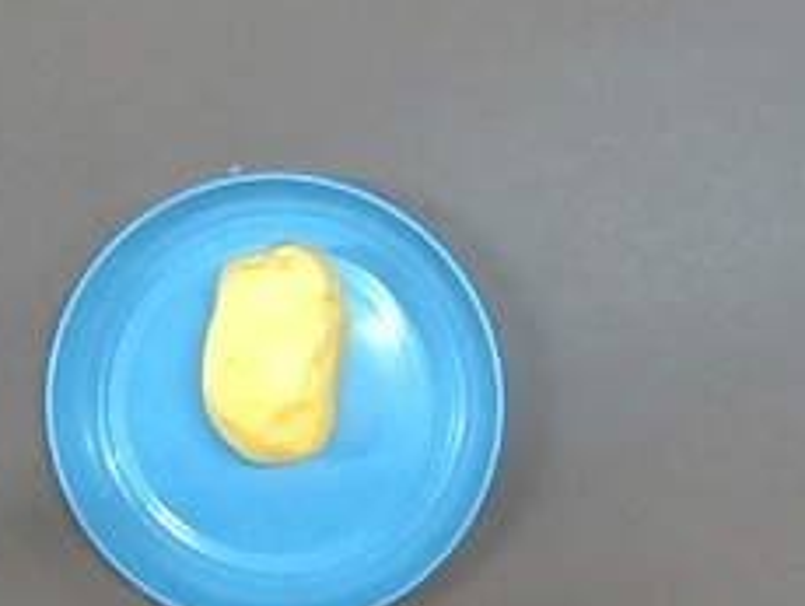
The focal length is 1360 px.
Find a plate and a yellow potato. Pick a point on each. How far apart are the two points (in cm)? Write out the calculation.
Plate: pixel (306, 548), depth: about 59.8 cm
Yellow potato: pixel (274, 348), depth: about 55.6 cm
Offset across the image: about 8.8 cm
Depth offset = 59.8 - 55.6 = 4.2 cm
Total distance = sqrt(offset across the image^2 + depth offset^2) = sqrt(8.8^2 + 4.2^2) = 9.8 cm
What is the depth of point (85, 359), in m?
0.592
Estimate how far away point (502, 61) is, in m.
0.597
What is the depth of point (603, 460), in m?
0.599
